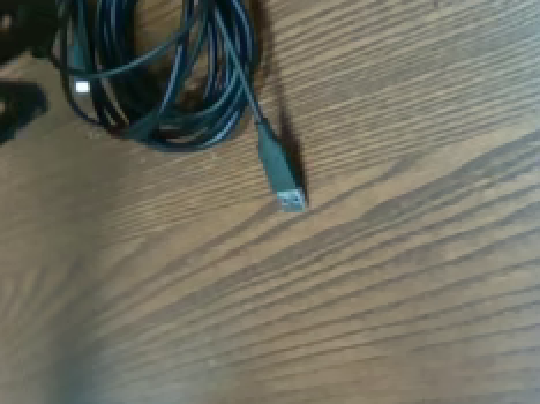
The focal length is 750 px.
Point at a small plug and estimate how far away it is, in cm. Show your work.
Pixel: (278, 167)
Opposite edges: (260, 120), (296, 210)
Size in pixels = √((296 − 260)² + (210 − 120)²) = 97 px
True size ≈ 4.8 cm
Distance = focal length × true size ÷ size in pixels = 750 × 4.8 ÷ 97 = 37.1 cm
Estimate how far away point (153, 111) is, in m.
0.38
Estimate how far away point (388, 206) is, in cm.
33.6
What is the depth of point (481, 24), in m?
0.29
